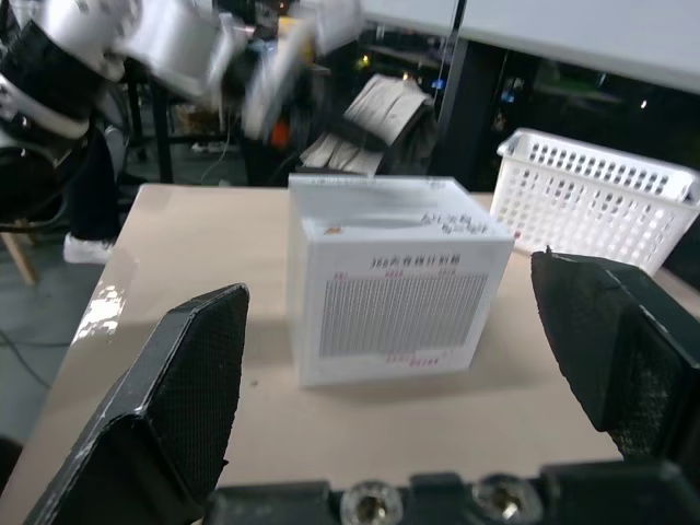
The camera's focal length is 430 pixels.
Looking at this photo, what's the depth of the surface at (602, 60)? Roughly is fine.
~86 cm.
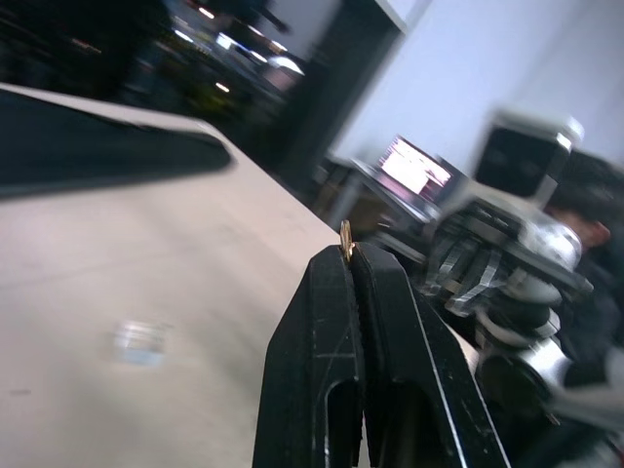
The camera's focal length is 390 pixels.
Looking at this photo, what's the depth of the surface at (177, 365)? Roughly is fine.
~32 cm.
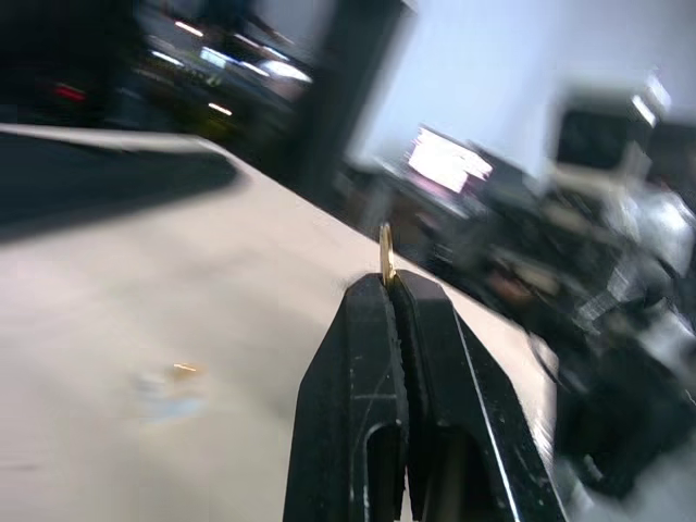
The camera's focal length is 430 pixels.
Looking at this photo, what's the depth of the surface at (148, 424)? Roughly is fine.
~28 cm.
